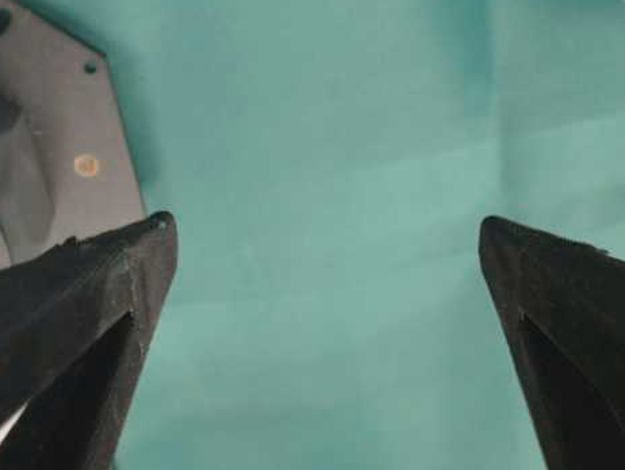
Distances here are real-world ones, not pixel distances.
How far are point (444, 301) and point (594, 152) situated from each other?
11.4 centimetres

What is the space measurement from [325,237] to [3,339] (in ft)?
1.157

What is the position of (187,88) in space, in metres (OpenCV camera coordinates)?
(-0.058, -0.068, 0.399)

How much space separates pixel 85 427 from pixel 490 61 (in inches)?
12.93

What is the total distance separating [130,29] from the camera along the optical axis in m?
0.382

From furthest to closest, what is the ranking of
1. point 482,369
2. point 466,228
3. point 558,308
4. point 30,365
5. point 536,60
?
point 482,369
point 466,228
point 536,60
point 558,308
point 30,365

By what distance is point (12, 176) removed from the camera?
0.392 meters

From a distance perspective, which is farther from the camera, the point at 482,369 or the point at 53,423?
the point at 482,369

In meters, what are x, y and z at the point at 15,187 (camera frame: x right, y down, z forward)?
(-0.136, -0.022, 0.394)

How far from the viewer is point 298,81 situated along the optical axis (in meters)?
0.405

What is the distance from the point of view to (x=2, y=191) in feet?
1.255

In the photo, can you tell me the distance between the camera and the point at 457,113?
1.395 ft

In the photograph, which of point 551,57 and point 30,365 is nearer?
point 30,365

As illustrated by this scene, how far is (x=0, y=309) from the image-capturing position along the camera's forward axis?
0.355 ft

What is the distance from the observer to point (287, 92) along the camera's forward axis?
40.7 centimetres

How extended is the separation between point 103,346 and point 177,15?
26.9cm

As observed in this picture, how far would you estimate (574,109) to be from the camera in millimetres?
434

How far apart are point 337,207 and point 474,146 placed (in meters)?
0.076

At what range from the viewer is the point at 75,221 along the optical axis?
408 mm

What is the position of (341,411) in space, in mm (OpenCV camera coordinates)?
(17, 103, 509)

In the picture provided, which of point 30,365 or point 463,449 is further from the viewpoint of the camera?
point 463,449

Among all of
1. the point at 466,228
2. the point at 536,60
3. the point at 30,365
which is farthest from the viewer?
the point at 466,228

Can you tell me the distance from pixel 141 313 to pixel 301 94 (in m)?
0.274
